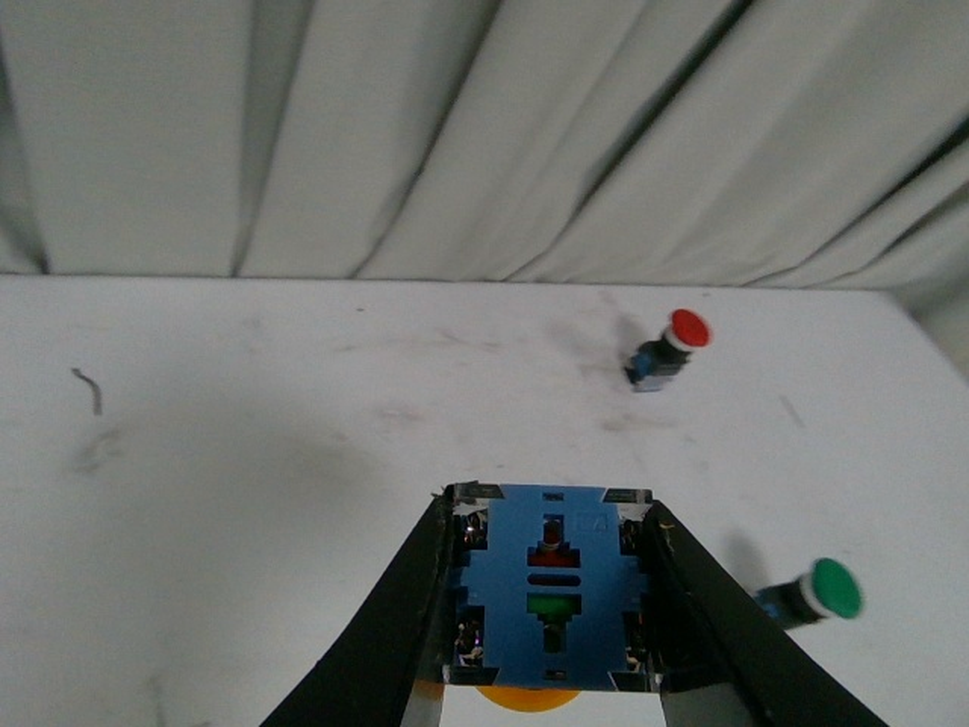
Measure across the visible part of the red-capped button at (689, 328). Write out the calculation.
True size ~ 3.6 cm
Edges: (671, 316), (708, 341)
Size in the image = sqrt((708 - 671)**2 + (341 - 316)**2) = 45 px
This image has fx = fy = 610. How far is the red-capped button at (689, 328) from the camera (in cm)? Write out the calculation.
Distance from the camera = focal length * true size / size in the image = 610 * 3.6 / 45 = 48.8 cm
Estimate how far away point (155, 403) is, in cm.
35.2
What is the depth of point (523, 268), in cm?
51.5
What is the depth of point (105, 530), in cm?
30.3
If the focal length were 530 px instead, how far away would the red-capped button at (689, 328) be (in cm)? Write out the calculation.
Distance from the camera = focal length * true size / size in the image = 530 * 3.6 / 45 = 42.4 cm
